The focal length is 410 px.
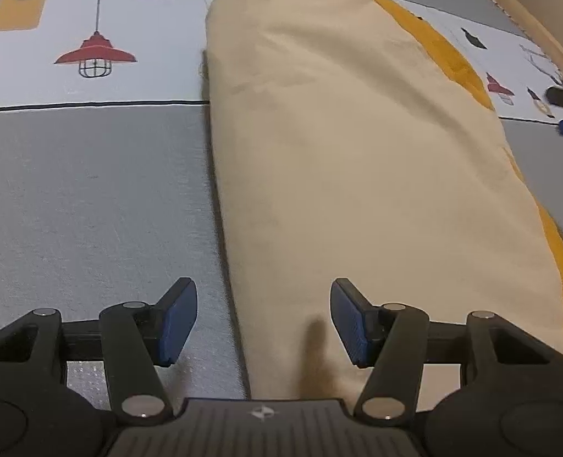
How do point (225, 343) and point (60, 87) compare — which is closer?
point (225, 343)

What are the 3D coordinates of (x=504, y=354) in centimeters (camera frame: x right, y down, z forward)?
(5.3, 3.1, 8.5)

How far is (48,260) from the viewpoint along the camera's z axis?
237mm

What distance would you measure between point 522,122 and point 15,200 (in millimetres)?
679

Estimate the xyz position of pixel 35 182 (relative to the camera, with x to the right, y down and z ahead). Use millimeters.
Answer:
(-179, -30, 259)

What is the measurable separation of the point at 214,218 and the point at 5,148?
0.178 meters

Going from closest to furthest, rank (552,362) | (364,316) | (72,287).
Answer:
(552,362) → (364,316) → (72,287)

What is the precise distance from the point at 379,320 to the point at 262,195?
0.144 m

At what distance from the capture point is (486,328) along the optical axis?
0.090m

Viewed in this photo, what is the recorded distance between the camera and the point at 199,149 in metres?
0.323

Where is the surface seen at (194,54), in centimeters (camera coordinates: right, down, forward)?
(-8.8, -17.5, 38.0)

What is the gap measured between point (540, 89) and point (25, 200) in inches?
35.13

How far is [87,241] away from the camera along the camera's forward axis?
0.253 meters

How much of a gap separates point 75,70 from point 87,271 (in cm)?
20.0

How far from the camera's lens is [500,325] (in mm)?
90

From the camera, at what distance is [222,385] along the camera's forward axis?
0.776 feet

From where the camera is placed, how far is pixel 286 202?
0.234m

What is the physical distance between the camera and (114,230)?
26.4 centimetres

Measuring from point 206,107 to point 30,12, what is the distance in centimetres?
25.2

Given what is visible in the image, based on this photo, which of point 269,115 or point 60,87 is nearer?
point 269,115

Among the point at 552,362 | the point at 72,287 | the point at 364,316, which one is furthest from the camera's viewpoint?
the point at 72,287

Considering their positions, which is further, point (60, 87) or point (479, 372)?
point (60, 87)

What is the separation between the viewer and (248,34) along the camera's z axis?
28.3 cm
